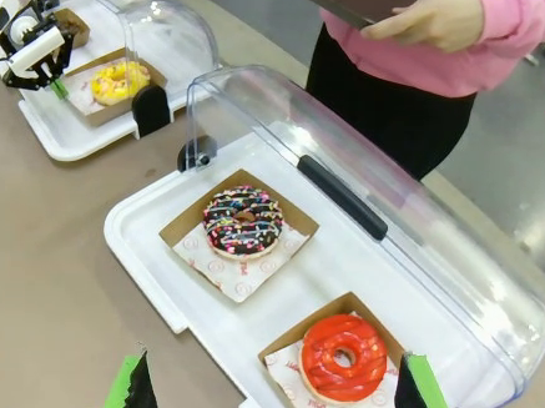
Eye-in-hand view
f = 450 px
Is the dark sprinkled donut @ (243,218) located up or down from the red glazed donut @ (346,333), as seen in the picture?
up
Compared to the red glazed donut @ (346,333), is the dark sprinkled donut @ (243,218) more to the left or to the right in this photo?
left
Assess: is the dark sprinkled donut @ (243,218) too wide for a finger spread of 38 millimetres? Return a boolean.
True
